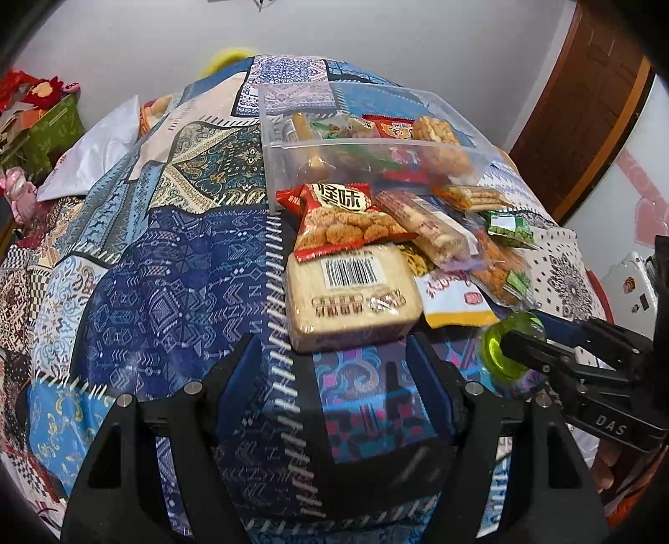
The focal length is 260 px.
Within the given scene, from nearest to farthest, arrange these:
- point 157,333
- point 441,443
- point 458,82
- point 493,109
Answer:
point 441,443 → point 157,333 → point 458,82 → point 493,109

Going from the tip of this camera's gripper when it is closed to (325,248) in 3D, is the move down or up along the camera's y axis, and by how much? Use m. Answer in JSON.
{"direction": "up", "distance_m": 0.048}

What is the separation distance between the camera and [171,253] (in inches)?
7.26

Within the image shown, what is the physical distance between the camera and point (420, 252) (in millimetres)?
172

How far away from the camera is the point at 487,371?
14.9 centimetres

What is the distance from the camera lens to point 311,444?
11.7 cm

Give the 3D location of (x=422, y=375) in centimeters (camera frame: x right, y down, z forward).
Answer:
(3.4, 4.1, 9.1)

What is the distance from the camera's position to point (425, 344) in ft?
0.331

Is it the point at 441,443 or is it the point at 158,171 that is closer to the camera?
the point at 441,443

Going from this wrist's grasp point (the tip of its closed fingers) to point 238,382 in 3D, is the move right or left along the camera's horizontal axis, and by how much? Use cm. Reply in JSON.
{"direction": "left", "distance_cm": 3.4}

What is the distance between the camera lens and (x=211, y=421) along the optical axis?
2.38 inches

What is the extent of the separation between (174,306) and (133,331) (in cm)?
4.8

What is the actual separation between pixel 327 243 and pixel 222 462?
149 mm

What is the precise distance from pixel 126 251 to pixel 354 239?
8.75 inches

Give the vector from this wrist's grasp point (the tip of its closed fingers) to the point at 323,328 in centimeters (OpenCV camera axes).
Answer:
(-0.6, -0.5, -0.2)

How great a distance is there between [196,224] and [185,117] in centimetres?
24.6

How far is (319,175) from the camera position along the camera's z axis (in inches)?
8.19

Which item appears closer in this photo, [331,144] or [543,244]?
[331,144]

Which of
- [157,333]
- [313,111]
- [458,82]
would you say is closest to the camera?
[157,333]

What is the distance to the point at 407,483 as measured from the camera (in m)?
0.103

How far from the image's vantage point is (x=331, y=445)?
117 mm

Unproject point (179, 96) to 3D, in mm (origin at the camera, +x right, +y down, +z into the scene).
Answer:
(-410, -456, 468)

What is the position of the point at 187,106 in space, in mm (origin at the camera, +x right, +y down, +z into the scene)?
(-269, -298, 341)

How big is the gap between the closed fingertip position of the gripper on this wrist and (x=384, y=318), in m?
0.028

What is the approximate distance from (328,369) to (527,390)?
0.506 ft

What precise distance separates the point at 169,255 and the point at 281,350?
126mm

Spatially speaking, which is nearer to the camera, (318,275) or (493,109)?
(318,275)
